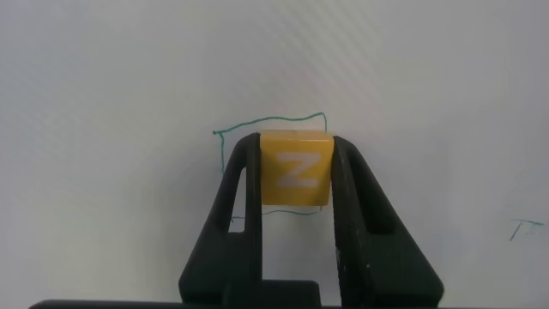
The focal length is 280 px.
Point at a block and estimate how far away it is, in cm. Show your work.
Location: (296, 150)
Edges: (296, 130), (296, 205)
Apparent size = 205 − 130 = 75 px
Physical size ≈ 3.2 cm
Distance from the camera = focal length × physical size ÷ apparent size = 280 × 3.2 ÷ 75 = 11.9 cm
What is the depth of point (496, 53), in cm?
11.7
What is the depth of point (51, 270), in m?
0.14
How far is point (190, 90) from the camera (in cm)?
11.5
